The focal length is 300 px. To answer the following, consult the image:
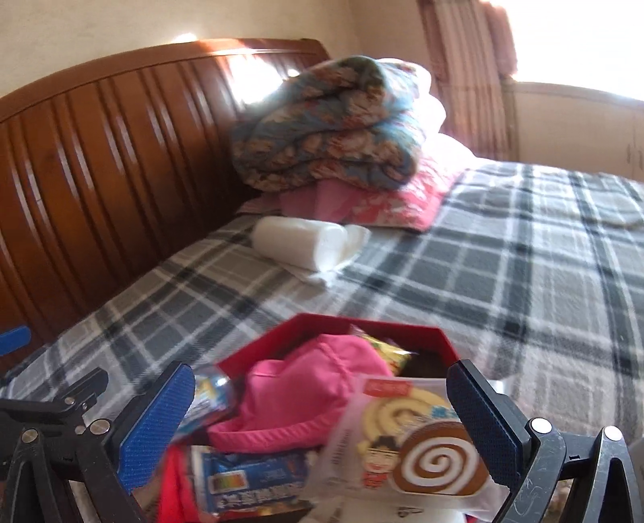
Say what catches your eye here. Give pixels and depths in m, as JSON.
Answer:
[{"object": "white paper roll", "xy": [302, 246], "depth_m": 0.430}, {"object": "pink cloth", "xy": [306, 394], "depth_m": 0.212}, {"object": "red hexagonal box", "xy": [435, 336], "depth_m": 0.265}, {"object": "yellow wrapper", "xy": [387, 350], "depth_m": 0.244}, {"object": "blue snack packet", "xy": [250, 479], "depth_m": 0.181}, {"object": "plaid blanket", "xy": [523, 262], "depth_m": 0.364}]

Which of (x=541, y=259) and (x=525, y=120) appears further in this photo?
(x=525, y=120)

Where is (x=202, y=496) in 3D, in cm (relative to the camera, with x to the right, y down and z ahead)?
(-9.5, 17.9, 17.2)

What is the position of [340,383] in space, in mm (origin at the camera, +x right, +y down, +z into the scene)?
(13, 83, 209)

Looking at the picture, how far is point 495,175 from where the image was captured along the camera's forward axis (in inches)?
27.51

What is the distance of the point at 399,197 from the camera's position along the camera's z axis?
550 millimetres

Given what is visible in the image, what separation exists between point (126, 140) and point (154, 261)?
285mm

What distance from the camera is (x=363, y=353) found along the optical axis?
0.740ft

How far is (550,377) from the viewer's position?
0.208 m

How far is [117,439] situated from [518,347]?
1.054 ft

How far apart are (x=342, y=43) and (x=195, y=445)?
1.662 metres

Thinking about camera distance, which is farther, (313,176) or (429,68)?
(429,68)

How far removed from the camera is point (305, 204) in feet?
2.054

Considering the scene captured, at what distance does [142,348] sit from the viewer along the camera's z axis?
367mm

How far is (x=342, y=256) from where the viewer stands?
0.455 m

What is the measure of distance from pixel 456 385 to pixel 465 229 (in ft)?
1.502

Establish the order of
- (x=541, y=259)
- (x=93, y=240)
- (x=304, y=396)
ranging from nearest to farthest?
(x=304, y=396) → (x=541, y=259) → (x=93, y=240)

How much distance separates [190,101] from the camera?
61.7 centimetres
